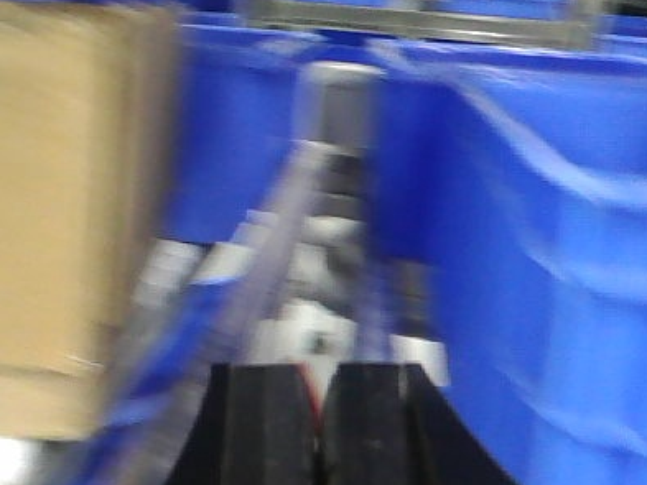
<question>From this vantage point, how far off is the blue bin at (644, 327) in meters? Just the number.</question>
<answer>0.248</answer>
<question>With pixel (119, 194) as zero, what's the depth of pixel (399, 68) in meters? Just the number.</question>
<answer>0.281</answer>
<question>The blue bin at (644, 327) to pixel (549, 383), how far in meters? Just the number.</question>
<answer>0.036</answer>
<question>Pixel (41, 270) vs pixel (420, 130): is the first one nearer the camera?</question>
<answer>Yes.</answer>
<question>Pixel (549, 383) or pixel (547, 96): which one is farther away from the camera?</question>
<answer>pixel (547, 96)</answer>
<question>Find the distance between pixel (102, 339) and the camera. I need it in meters. Just the number.</question>
<answer>0.389</answer>
<question>Straight-line distance, pixel (102, 339) to pixel (41, 270) in meters? Just the number.</question>
<answer>0.046</answer>
